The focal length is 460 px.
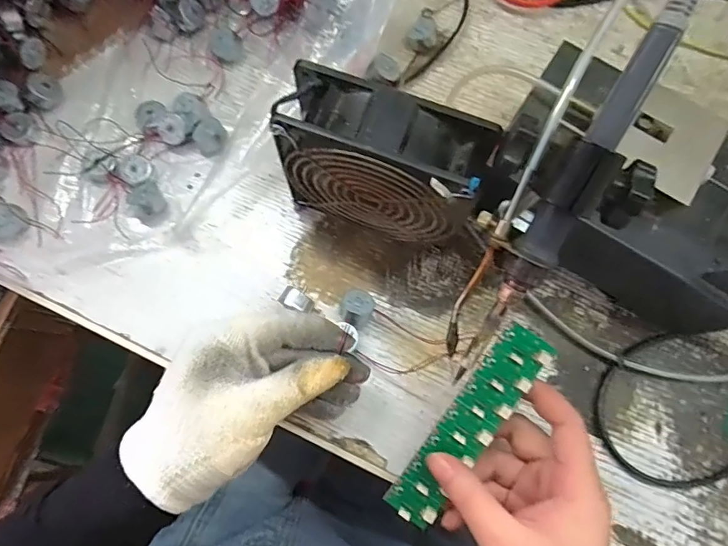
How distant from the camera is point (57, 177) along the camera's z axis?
348mm

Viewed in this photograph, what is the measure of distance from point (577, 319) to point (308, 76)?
0.253 metres

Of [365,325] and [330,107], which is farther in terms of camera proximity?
[365,325]

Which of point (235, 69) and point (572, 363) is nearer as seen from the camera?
point (572, 363)

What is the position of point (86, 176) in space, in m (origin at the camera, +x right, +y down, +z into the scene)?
(-0.213, -0.074, 0.348)

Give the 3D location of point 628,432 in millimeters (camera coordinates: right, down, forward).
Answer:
(183, 111, 329)

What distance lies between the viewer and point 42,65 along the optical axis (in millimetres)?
363

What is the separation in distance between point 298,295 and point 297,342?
0.058 meters

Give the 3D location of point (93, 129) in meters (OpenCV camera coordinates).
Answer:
(-0.215, -0.114, 0.361)

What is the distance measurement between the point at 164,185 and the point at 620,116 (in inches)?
11.97

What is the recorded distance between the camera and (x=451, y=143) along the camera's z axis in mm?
262

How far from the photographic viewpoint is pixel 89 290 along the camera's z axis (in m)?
0.340

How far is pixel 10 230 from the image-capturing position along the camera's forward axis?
13.03 inches

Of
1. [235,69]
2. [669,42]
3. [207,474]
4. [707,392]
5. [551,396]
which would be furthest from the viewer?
[235,69]

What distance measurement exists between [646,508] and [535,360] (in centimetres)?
14.1

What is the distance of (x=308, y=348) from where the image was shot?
27.3 centimetres

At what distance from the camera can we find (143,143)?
0.360 metres

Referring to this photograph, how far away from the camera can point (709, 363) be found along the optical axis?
1.130 feet

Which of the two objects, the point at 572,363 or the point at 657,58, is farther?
the point at 572,363

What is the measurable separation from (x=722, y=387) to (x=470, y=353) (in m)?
0.217

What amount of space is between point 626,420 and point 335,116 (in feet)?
0.931

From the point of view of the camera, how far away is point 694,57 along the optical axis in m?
0.409

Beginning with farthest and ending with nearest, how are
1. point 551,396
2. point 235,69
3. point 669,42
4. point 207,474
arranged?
point 235,69
point 551,396
point 207,474
point 669,42
